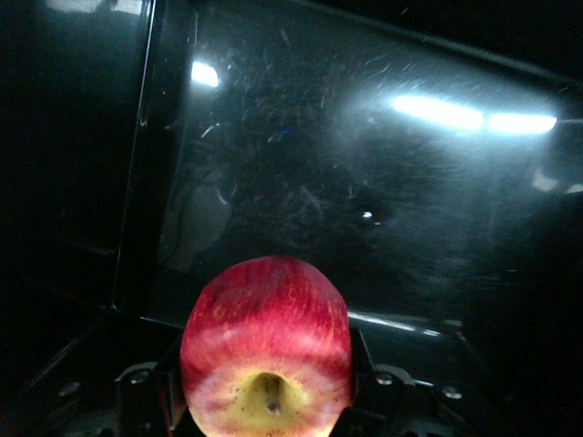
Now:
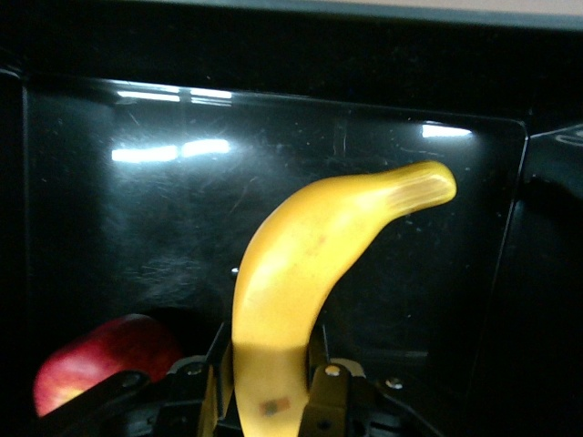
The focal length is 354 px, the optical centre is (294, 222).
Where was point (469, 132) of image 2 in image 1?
out of view
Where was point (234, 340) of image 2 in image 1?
moved
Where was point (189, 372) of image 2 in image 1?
on the gripper
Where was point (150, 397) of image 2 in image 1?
on the gripper
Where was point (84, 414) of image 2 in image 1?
on the gripper
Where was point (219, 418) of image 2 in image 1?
on the gripper
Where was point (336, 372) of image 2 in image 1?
on the gripper
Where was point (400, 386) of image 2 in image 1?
on the gripper
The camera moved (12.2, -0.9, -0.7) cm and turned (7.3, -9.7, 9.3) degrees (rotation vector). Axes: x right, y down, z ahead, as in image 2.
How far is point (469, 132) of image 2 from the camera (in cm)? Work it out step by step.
In image 1: out of view, so can't triangulate
Depth by eye ≈ 18.8 cm
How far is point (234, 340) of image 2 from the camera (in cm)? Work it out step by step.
In image 1: it moved, so can't triangulate
Depth by eye ≈ 13.7 cm
